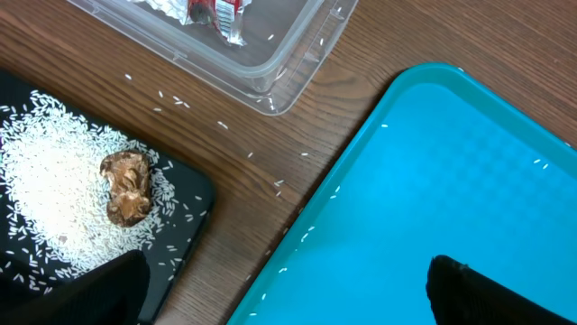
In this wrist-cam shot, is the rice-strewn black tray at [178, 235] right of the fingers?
no
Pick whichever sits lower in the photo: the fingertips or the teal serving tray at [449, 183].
the fingertips
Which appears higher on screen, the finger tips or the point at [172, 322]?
the finger tips
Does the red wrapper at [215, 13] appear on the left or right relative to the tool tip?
left
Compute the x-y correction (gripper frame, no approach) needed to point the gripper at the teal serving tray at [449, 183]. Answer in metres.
right: 0.154 / down: 0.069
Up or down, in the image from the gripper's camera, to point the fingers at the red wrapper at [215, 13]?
up
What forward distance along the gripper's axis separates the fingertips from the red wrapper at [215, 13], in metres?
0.186
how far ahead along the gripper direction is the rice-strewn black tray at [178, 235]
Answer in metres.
0.143
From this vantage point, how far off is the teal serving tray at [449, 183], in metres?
0.280
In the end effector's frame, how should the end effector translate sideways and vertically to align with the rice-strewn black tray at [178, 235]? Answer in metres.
left: 0.102 / down: 0.107
